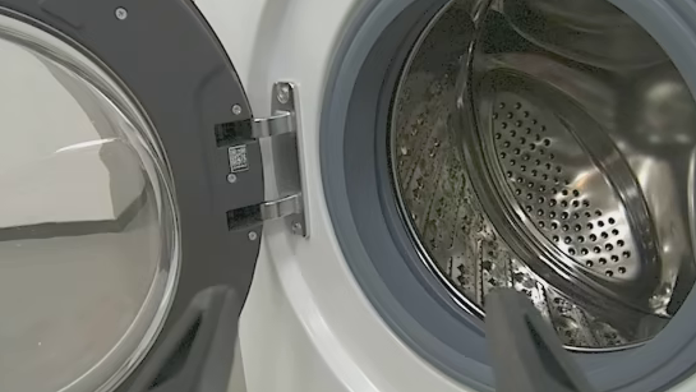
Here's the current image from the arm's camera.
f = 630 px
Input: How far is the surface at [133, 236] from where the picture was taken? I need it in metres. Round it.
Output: 0.47m
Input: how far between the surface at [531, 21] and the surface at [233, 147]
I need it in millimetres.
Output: 348mm
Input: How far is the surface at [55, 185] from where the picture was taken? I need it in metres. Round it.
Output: 0.43m
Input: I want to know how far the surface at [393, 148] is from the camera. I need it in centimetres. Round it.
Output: 57cm
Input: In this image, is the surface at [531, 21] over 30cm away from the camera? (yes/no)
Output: yes
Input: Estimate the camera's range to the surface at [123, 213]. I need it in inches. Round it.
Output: 18in
